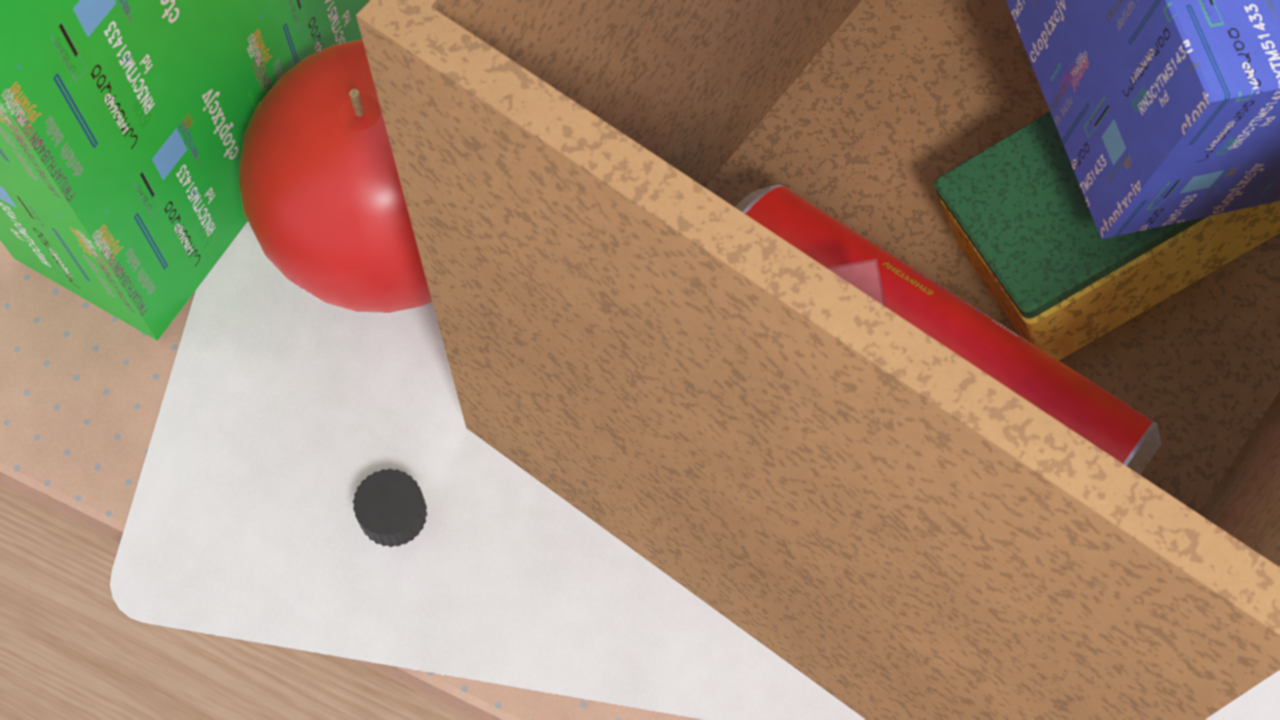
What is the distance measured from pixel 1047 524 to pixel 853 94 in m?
0.29

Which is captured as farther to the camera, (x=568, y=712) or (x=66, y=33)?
(x=568, y=712)

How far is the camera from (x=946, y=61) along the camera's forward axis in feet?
1.89

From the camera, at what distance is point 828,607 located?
432mm

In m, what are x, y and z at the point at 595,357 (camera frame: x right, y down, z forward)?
(-0.010, -0.001, 0.395)

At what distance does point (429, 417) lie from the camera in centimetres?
53.1

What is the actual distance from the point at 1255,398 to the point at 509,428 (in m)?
0.23

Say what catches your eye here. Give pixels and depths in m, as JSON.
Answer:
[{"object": "cap", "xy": [390, 507], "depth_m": 0.508}]

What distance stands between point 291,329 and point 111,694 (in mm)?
1009

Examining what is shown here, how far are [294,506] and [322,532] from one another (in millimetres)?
12

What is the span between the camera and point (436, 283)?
16.93 inches

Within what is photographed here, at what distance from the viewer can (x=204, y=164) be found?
1.680 feet

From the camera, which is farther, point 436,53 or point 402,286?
point 402,286

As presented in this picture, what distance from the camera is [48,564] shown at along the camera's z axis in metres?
1.50

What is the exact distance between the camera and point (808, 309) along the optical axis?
30.3 cm

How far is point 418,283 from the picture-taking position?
1.645 ft

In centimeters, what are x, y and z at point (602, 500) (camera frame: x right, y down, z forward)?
(-1.1, 4.0, 49.2)

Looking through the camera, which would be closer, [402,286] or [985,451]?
[985,451]
